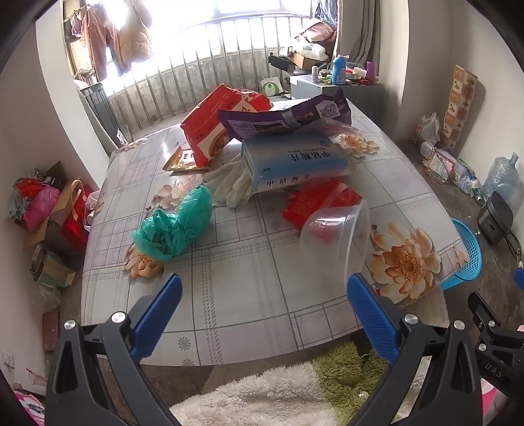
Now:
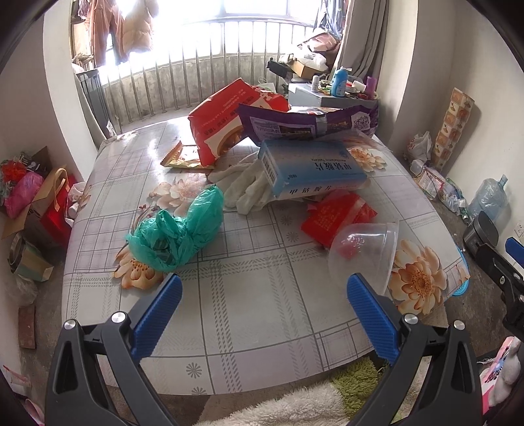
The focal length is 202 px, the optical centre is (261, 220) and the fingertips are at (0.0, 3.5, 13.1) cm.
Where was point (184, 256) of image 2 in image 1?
[177, 246]
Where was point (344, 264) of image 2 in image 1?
[316, 247]
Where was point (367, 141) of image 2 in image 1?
[344, 128]
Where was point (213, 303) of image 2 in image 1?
[202, 286]
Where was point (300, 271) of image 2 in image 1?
[280, 255]
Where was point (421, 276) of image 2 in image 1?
[408, 259]
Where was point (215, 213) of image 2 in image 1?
[203, 209]
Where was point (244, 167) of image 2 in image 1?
[233, 165]
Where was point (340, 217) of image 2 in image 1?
[316, 203]
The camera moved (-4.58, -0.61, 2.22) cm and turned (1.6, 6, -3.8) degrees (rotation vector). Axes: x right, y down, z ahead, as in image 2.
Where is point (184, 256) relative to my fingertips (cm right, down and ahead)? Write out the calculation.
Same point in image 1: (177, 246)
Lens distortion: small
Corrected for the turn = (177, 246) rotated by (-1.6, -6, 3.8) degrees = (149, 247)
Disparity in x = 149 - 184 = -35 px
Pixels from centre = 149 - 261 = -112 px
Depth = (focal length * move right - pixels from centre * move ahead) / disparity = (202 * (-4.58) - (-112) * 2.22) / (-35) = (-925.16 - (-248.64)) / (-35) = -676.52 / (-35) = 19.3 cm
Right of the camera ~ -7.9 cm
Down from the camera ~ 3.6 cm
Offset = (right, down, depth) - fingertips = (-7.9, 3.6, 19.3) - (0.0, 3.5, 13.1) = (-7.9, 0.1, 6.2) cm
If I closed now, would that point be between the fingertips? no
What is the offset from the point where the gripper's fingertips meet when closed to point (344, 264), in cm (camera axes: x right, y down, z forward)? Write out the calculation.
Same point in image 1: (316, 247)
Lens distortion: too large to triangulate
Depth by eye ~ 15.8 cm
Right of the camera ~ 7.0 cm
Down from the camera ~ 3.7 cm
Offset = (right, down, depth) - fingertips = (7.0, 3.7, 15.8) - (0.0, 3.5, 13.1) = (7.0, 0.2, 2.7) cm
If I closed now, would that point be between the fingertips? no
